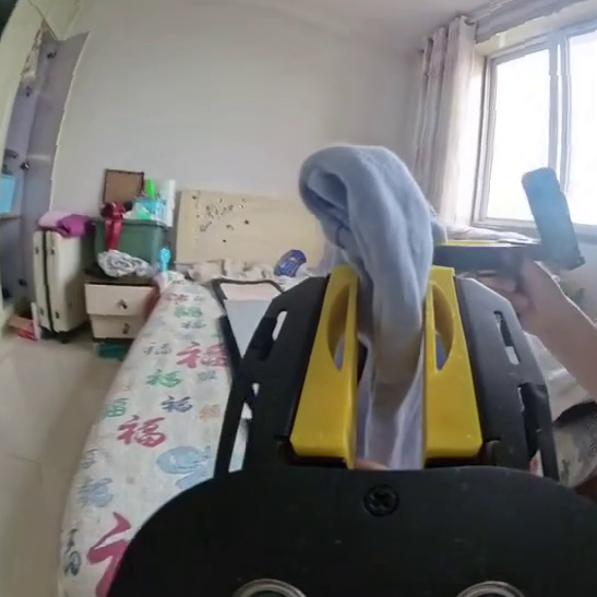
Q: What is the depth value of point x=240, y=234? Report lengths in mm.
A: 2646 millimetres, roughly.
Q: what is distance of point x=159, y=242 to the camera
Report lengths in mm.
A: Roughly 2253 millimetres from the viewpoint.
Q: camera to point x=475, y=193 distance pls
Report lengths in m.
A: Around 2.237 metres.
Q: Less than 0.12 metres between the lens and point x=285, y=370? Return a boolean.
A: True
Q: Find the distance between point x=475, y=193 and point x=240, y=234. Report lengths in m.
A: approx 2.095 metres
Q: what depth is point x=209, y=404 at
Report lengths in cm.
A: Somewhere near 79.4 centimetres.
